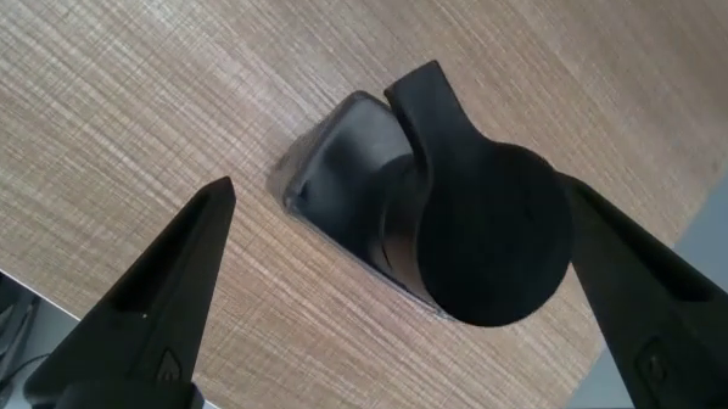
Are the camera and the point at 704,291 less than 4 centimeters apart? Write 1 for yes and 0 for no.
0
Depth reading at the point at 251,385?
The point at 251,385 sits about 19.8 centimeters away.
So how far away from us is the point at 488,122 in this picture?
The point at 488,122 sits about 21.6 centimeters away.
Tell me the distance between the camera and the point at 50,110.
I'd estimate 16.3 centimeters.
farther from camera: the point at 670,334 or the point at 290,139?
The point at 290,139 is the more distant one.
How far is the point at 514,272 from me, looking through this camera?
Estimated at 7.0 centimeters.
